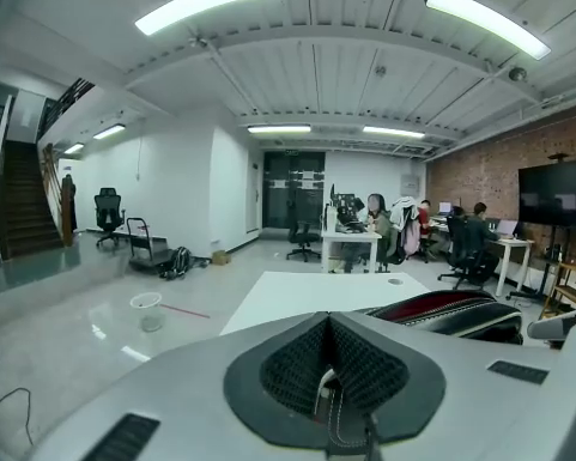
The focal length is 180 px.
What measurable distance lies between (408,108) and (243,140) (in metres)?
3.360

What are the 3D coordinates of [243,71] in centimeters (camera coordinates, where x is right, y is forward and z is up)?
(-69.7, 197.6, 213.7)

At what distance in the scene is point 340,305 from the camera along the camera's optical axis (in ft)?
1.505

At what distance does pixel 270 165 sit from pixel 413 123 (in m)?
3.526

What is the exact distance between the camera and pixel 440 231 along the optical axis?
2.741 m

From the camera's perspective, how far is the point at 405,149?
366.9 cm

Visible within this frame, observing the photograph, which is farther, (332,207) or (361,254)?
(361,254)

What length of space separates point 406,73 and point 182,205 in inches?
153.98

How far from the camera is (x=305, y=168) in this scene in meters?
4.446

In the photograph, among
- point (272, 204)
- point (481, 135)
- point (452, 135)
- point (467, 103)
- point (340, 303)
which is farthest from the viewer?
point (272, 204)

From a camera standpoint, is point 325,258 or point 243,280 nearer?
point 325,258

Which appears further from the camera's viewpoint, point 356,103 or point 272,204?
point 272,204

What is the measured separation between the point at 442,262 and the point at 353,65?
3679mm

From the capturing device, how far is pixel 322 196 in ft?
14.634

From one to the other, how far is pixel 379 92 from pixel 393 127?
834mm

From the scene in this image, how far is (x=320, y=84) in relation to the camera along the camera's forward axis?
213.4 cm

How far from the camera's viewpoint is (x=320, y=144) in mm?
4160

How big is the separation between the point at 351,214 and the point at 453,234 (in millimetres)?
1612

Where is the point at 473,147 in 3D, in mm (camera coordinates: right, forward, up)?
(3474, 2118, 1618)

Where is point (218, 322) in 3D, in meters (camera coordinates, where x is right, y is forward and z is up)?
(-0.638, 1.508, -0.813)

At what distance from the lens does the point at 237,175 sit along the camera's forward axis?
3706 mm

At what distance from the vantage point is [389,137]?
10.991ft

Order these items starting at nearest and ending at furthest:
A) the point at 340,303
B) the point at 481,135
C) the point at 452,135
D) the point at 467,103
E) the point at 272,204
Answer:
the point at 340,303 < the point at 467,103 < the point at 481,135 < the point at 452,135 < the point at 272,204
